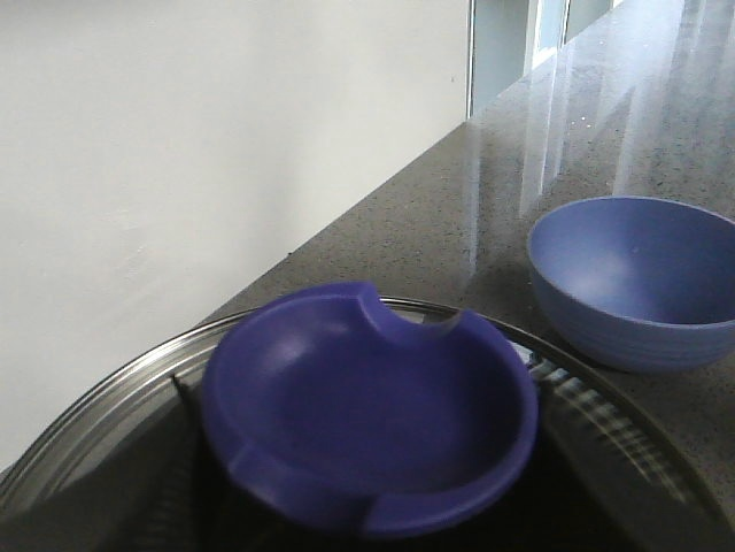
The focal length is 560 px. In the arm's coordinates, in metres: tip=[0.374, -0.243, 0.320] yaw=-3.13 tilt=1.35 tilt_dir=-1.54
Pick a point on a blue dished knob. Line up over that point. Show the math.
Blue dished knob: at (369, 414)
Where the gripper would land: (366, 414)
Error right in the picture ≈ 0.001 m
Error up in the picture ≈ -0.008 m
Picture right, in the arm's axes = (cos(yaw), sin(yaw)) = (cos(-3.13), sin(-3.13)) = (-1.000, -0.012)
Picture up, in the arm's axes = (-sin(yaw), cos(yaw)) = (0.012, -1.000)
Move = error right × picture right + error up × picture up = 0.001 × (-1.000, -0.012) + (-0.008) × (0.012, -1.000) = (-0.001, 0.008) m
Goal = tip + move = (0.374, -0.243) + (-0.001, 0.008) = (0.373, -0.235) m
Length of the move = √((-0.001)² + 0.008²) = 0.008 m
Lined up before the move (within 0.02 m)? 0.008 < 0.02, so yes
